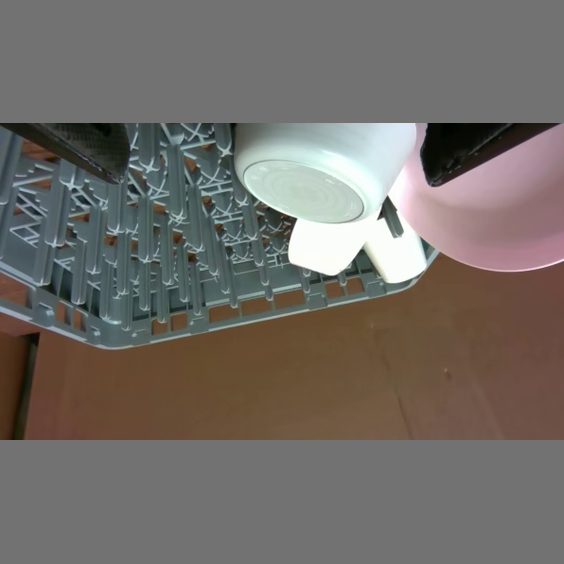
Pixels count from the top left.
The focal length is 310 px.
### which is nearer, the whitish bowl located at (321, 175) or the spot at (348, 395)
The whitish bowl located at (321, 175).

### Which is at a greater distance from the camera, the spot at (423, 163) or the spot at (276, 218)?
The spot at (276, 218).

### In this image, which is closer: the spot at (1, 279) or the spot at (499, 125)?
The spot at (499, 125).

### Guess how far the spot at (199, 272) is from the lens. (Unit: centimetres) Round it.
47 cm.

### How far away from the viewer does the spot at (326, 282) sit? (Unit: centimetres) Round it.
50 cm.

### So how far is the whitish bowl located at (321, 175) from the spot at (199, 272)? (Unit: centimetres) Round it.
34 cm.

